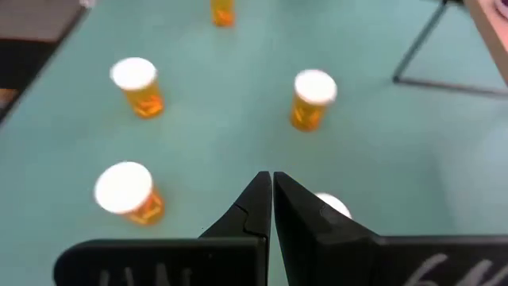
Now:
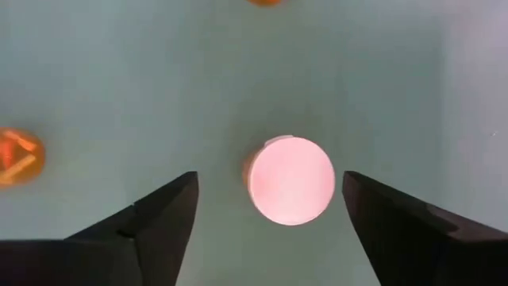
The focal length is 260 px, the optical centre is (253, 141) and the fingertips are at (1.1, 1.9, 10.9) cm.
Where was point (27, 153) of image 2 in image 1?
[157, 206]
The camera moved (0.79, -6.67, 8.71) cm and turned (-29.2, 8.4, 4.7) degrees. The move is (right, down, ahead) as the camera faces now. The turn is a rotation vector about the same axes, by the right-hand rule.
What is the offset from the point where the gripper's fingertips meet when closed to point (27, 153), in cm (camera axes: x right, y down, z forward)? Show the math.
Match in image 1: (157, 206)
Lens distortion: small
Corrected for the turn = (157, 206) rotated by (29.2, -8.4, -4.7) degrees = (111, 80)
Disparity in x = 111 − 27 = 84 px
Pixels from centre = 111 − 253 = -142 px
Depth = (focal length × move right − pixels from centre × move ahead) ÷ disparity = (260 × 0.79 − (-142) × 8.71) ÷ 84 = (205.4 − (-1236.82)) ÷ 84 = 1442.22 ÷ 84 = 17.2 cm
Right of the camera ≈ -15.2 cm
Down from the camera ≈ 0.8 cm
From the fingertips = (right, down, depth) − fingertips = (-15.2, 0.8, 17.2) − (1.1, 1.9, 10.9) = (-16.3, -1.1, 6.3) cm
Between the fingers? no
